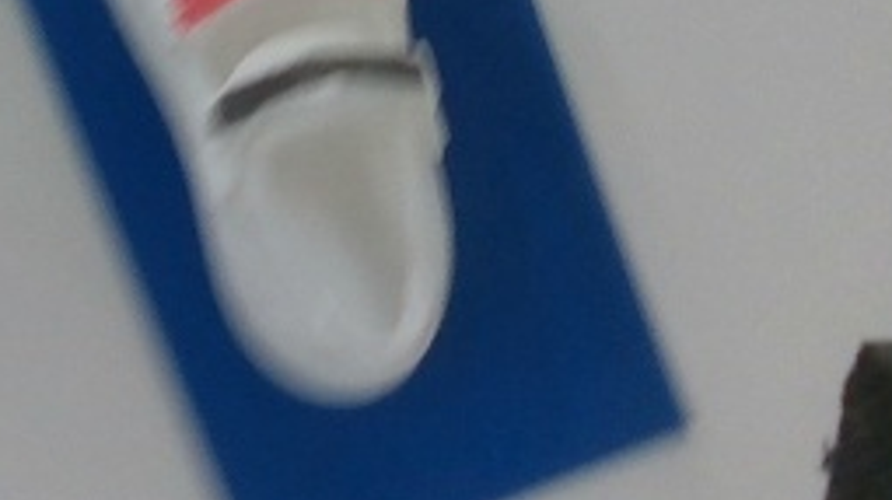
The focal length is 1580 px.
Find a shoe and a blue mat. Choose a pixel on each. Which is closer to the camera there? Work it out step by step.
Shoe: at (292, 43), depth: about 27.5 cm
Blue mat: at (494, 316), depth: about 31.9 cm
Depths: 27.5 < 31.9
Closer: shoe
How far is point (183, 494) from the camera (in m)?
0.310
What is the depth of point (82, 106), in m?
0.307
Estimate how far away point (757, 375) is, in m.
0.327
